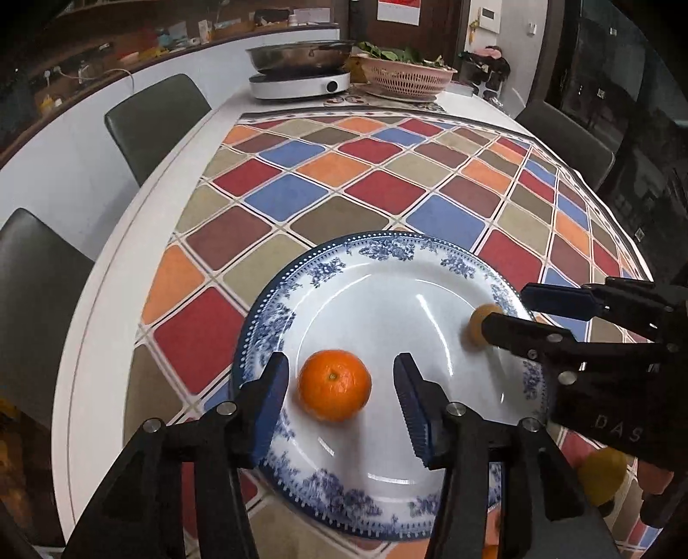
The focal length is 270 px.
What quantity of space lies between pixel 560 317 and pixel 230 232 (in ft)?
1.072

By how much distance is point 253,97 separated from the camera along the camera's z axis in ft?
1.770

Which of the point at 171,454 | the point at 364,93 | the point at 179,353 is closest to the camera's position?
the point at 171,454

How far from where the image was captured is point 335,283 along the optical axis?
0.193 m

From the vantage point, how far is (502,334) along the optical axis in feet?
0.396

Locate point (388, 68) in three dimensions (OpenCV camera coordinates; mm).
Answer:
(103, -484, 411)

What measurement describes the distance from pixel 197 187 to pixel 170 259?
0.410 ft

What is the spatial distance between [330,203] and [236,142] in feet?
0.799

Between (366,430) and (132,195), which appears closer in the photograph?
(366,430)

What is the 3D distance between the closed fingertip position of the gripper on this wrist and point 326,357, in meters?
0.009

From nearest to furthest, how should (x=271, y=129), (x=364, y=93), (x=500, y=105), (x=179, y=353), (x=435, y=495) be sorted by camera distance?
(x=435, y=495)
(x=179, y=353)
(x=271, y=129)
(x=364, y=93)
(x=500, y=105)

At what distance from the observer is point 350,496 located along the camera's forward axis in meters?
0.113

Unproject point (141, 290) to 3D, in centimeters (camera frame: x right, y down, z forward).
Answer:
(-18.7, -0.1, 19.6)

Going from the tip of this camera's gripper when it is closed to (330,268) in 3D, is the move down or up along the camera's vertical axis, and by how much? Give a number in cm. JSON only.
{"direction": "up", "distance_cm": 5.3}

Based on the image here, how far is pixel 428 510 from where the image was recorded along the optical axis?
0.104 metres

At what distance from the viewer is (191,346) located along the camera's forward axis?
0.559 ft

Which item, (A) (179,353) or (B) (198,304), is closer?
(A) (179,353)

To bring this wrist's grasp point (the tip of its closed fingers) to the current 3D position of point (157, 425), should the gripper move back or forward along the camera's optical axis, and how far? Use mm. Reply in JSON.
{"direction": "back", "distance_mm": 68}

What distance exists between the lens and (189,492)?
11.2cm

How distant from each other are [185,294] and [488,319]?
225 mm

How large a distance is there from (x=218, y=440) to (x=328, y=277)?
145 millimetres

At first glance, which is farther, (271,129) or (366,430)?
(271,129)

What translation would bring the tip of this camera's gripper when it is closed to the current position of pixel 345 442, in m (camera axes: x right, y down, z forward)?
(0.002, 0.052, 0.005)

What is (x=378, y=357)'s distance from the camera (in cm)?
16.6

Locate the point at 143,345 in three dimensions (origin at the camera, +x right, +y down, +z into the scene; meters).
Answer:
(-0.160, 0.043, 0.167)

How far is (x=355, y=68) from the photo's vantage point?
0.494 metres

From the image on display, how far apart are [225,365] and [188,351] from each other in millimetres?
35
